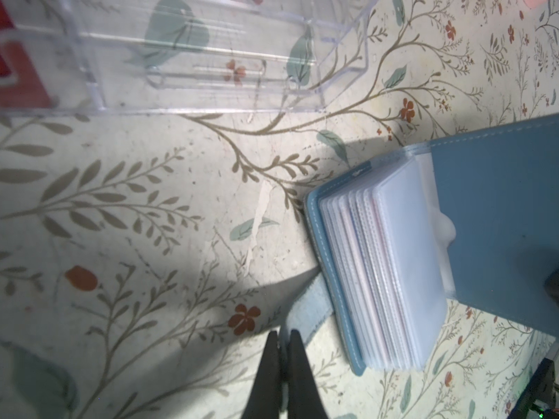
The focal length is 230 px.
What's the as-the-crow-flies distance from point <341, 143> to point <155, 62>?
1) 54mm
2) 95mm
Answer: 2
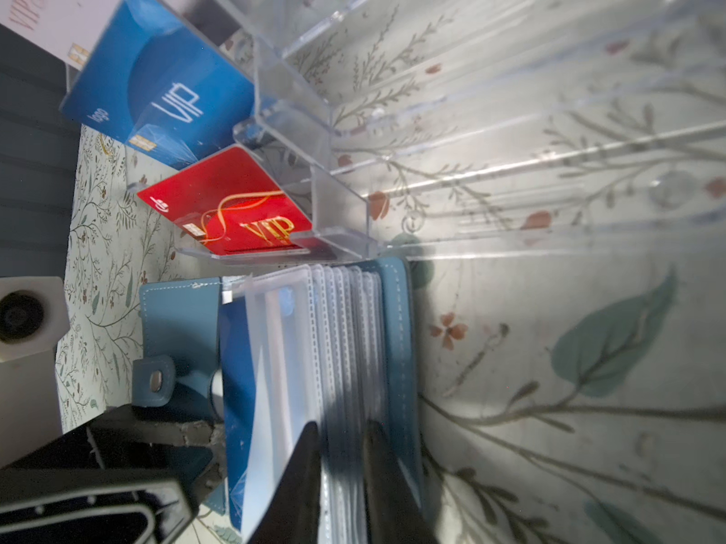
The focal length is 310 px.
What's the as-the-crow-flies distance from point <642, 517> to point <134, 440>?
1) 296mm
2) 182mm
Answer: 2
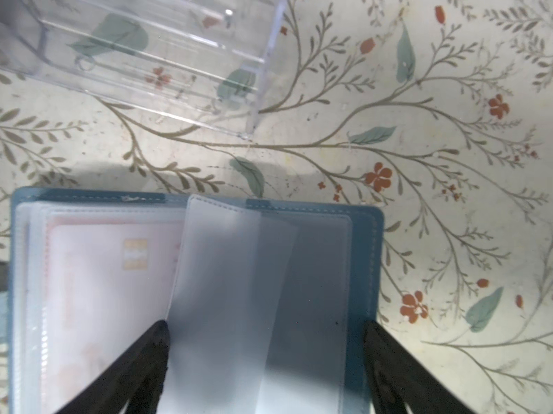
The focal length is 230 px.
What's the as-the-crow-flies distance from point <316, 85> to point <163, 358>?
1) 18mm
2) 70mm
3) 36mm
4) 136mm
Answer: 4
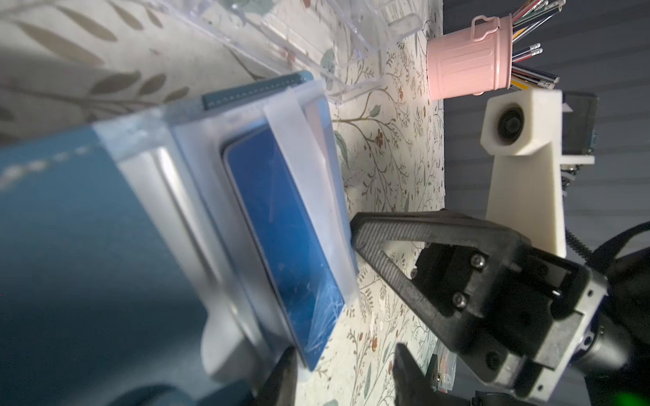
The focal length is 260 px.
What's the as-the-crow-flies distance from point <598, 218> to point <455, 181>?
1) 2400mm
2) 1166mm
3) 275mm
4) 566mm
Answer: 3
